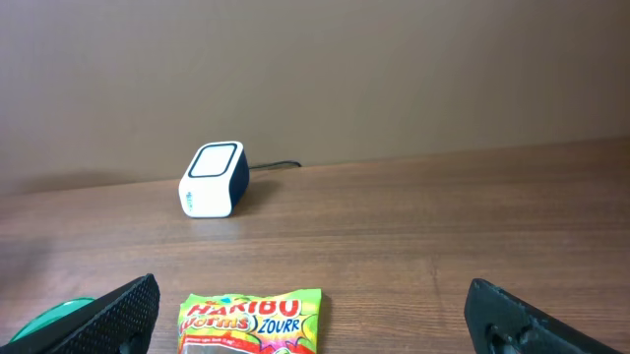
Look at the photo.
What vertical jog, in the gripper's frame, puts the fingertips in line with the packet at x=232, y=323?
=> Down: 0.161 m
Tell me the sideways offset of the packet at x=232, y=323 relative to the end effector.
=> Left: 0.070 m
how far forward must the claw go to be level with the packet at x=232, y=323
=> 0.127 m
